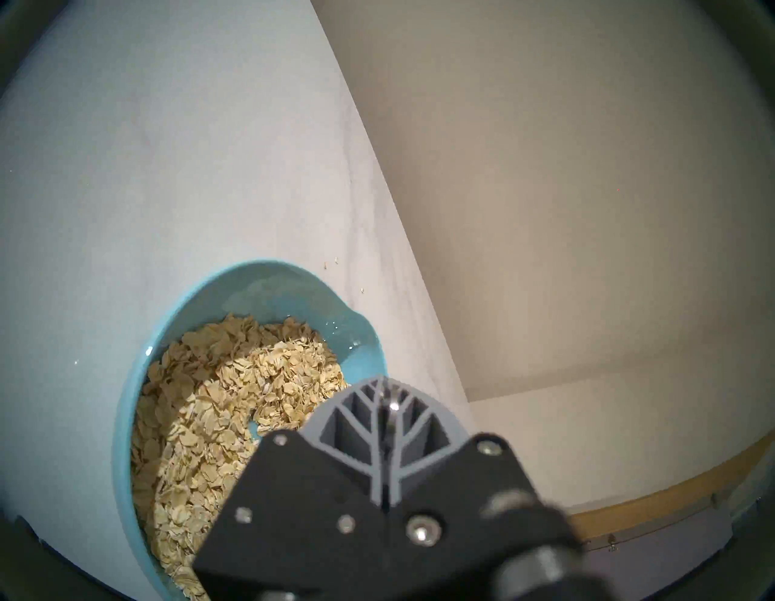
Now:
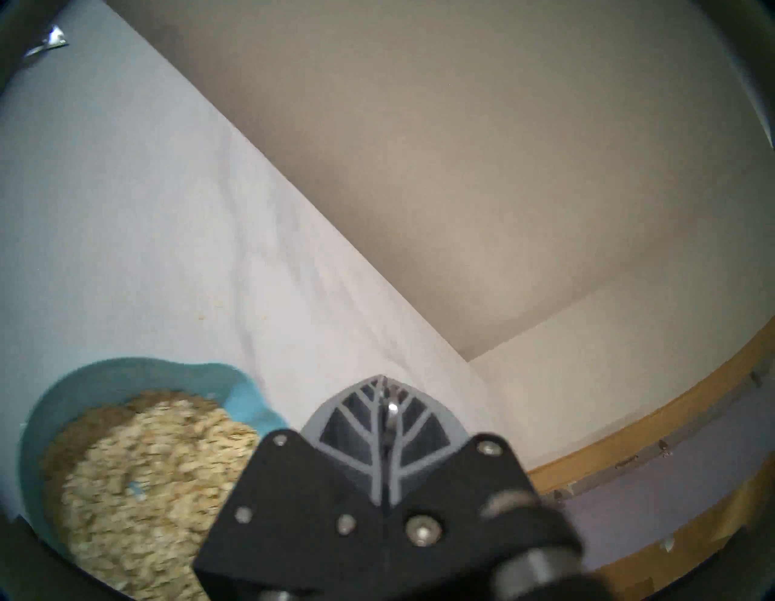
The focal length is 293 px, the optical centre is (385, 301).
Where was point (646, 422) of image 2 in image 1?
[615, 509]
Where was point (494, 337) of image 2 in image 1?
[498, 387]
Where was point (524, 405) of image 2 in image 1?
hidden
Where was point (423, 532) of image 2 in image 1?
on the gripper
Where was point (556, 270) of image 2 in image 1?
[578, 344]
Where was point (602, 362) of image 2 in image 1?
[594, 442]
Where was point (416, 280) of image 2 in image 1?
[451, 308]
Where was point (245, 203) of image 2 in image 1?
[357, 177]
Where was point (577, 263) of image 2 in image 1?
[599, 343]
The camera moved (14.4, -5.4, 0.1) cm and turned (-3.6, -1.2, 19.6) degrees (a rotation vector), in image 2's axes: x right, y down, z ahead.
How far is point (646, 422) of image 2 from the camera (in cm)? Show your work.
Match in image 1: (615, 509)
Lens distortion: too large to triangulate
Depth ≈ 96.4 cm
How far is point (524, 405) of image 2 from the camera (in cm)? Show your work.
Match in image 1: hidden, so can't triangulate
Depth ≈ 118.6 cm
